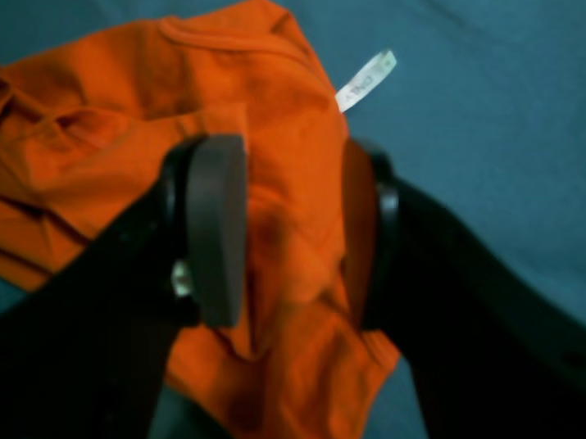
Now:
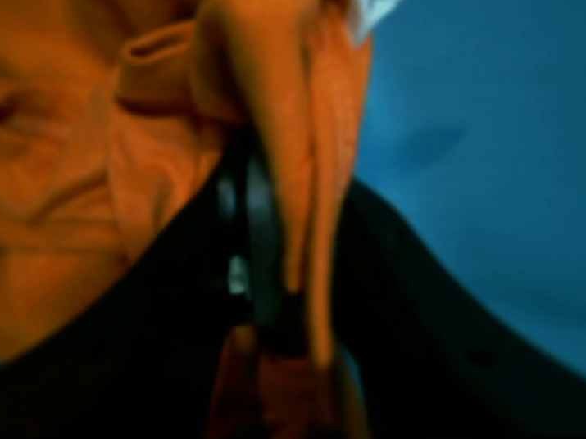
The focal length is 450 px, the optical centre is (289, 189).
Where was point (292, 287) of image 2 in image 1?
moved
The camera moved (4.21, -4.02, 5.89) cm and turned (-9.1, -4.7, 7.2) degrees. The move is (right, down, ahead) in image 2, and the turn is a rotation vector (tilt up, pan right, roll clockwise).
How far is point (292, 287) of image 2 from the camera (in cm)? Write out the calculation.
Match in image 1: it moved, so can't triangulate
Depth by eye ≈ 9.6 cm
